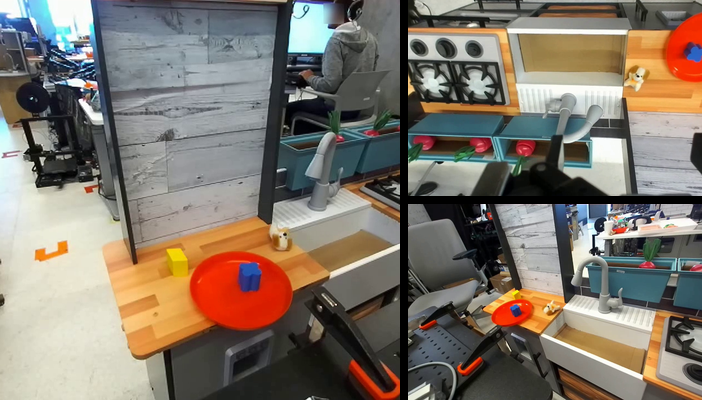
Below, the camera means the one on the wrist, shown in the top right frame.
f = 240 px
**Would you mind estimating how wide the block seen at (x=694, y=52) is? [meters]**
0.046

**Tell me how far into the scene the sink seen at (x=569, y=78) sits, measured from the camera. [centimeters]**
75.2

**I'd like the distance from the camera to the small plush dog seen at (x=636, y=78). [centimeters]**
67.1

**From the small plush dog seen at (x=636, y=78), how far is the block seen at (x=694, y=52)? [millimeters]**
161

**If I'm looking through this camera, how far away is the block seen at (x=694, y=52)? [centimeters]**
59.9

